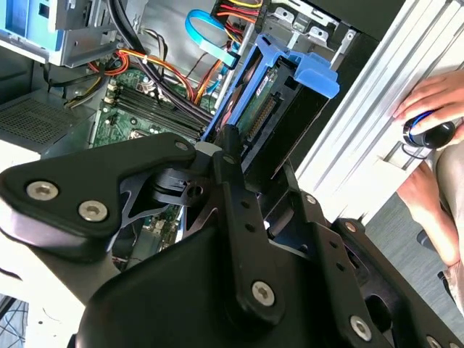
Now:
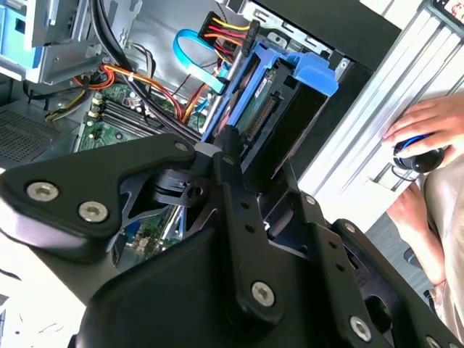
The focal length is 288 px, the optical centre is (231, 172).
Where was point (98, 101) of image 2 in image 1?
[113, 87]
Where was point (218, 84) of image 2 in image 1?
[229, 58]
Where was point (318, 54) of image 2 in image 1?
[325, 26]
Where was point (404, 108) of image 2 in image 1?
[414, 84]
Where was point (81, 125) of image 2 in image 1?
[97, 112]
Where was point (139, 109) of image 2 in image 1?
[152, 94]
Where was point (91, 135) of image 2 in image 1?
[107, 121]
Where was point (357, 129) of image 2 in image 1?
[366, 108]
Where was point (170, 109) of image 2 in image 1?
[181, 93]
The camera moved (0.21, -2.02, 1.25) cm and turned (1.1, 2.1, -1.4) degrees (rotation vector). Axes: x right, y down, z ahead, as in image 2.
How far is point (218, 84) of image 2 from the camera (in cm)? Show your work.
Same point in image 1: (229, 58)
Lens distortion: small
With the camera's turn undone = (229, 58) rotated by (-1.1, -2.1, 1.4) degrees = (221, 64)
Shift in y = 64 − 84 = -20 px
Pixels from centre = 64 − 172 = -108 px
Depth = (focal length × move down − pixels from centre × move ahead) ÷ shift = (288 × (-2.02) − (-108) × 1.25) ÷ (-20) = (-581.76 − (-135)) ÷ (-20) = -446.76 ÷ (-20) = 22.3 cm
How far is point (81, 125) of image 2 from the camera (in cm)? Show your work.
Same point in image 1: (97, 112)
Lens distortion: small
With the camera's turn undone = (97, 112) rotated by (-1.1, -2.1, 1.4) degrees = (86, 113)
Shift in y = 113 − 125 = -12 px
Pixels from centre = 113 − 172 = -59 px
Depth = (focal length × move down − pixels from centre × move ahead) ÷ shift = (288 × (-2.02) − (-59) × 1.25) ÷ (-12) = (-581.76 − (-73.75)) ÷ (-12) = -508.01 ÷ (-12) = 42.3 cm
